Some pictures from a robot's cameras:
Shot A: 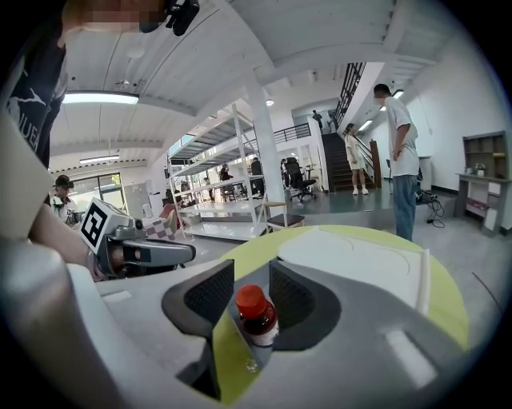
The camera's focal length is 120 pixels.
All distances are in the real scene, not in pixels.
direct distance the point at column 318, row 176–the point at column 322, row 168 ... 0.42 m
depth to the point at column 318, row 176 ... 3.51 m
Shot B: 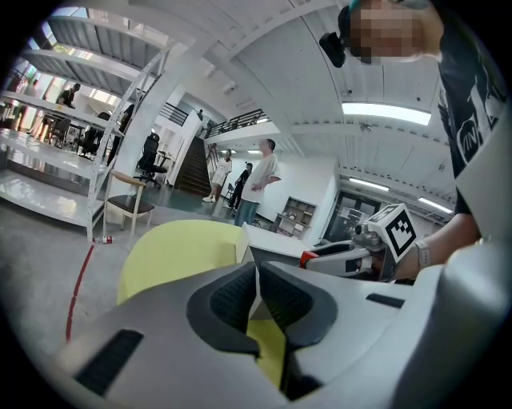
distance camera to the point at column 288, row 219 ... 3.34 m
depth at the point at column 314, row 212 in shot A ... 1.83 m
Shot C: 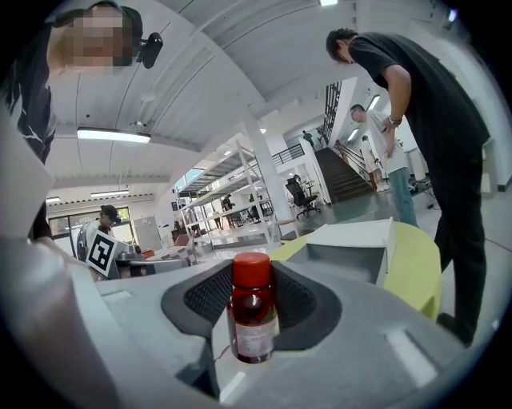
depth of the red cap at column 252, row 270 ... 0.09 m
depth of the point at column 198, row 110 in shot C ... 1.73 m
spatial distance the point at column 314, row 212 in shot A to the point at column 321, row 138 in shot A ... 2.31 m
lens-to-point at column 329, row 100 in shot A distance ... 4.85 m
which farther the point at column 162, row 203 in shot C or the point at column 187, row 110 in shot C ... the point at column 162, row 203 in shot C
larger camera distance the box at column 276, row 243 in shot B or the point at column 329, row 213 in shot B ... the point at column 329, row 213 in shot B
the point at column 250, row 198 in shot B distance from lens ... 1.67 m
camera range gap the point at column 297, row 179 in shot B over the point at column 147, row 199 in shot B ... 2.18 m
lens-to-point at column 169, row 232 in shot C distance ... 4.54 m
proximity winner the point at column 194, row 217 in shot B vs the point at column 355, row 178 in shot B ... the point at column 194, row 217 in shot B
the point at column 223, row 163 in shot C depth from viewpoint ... 1.97 m
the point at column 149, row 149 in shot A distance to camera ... 3.30 m
